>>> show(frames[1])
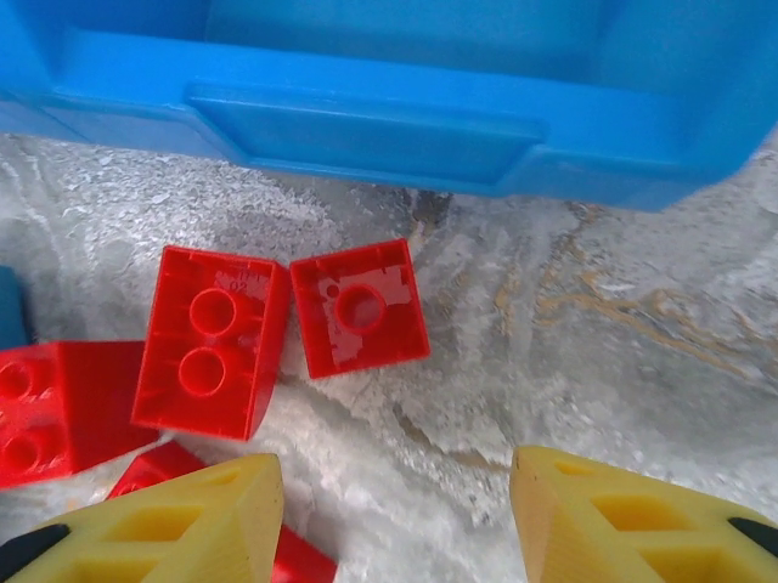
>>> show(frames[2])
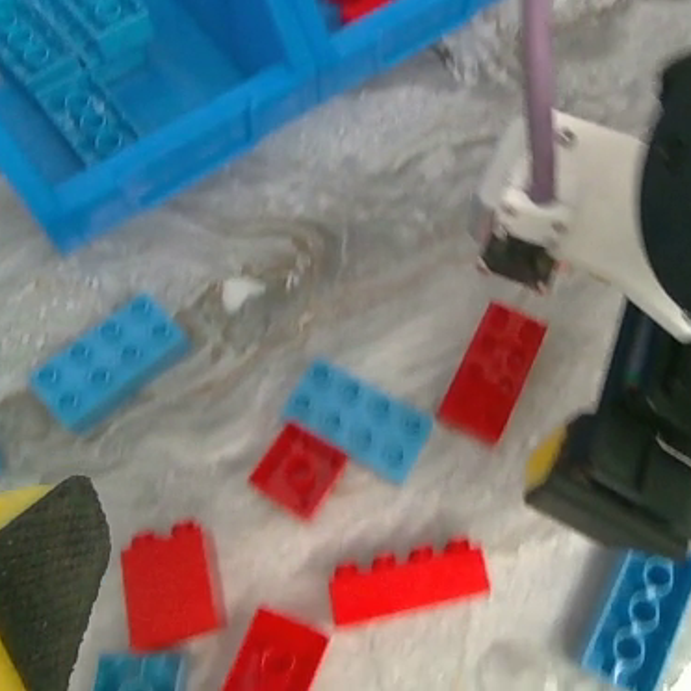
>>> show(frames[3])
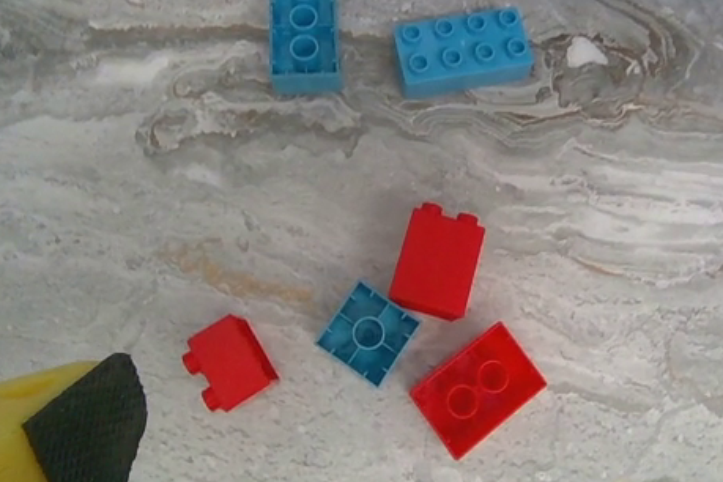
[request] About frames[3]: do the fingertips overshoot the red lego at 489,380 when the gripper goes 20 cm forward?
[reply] Yes
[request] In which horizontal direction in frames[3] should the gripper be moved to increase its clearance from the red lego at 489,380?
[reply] Left
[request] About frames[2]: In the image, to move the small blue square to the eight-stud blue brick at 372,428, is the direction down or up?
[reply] Up
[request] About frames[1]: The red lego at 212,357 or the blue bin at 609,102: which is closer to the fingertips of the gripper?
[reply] The red lego
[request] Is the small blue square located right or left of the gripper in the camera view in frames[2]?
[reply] Left
